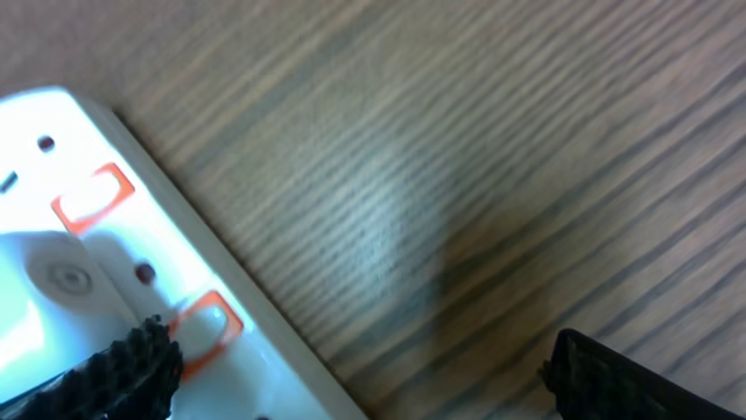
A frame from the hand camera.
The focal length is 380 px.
Which way is the socket near x=70, y=268 from the hand, and how far along each of the hand's axes? Answer: left 7 cm / up 2 cm / forward 0 cm
Determine the axial distance between the fingertips and the red-rimmed switch near x=205, y=327. Answer: 1 cm
Would you need to slide right to line up with the red-rimmed switch near x=205, y=327? Write 1 for yes and 0 for no. Answer: 0
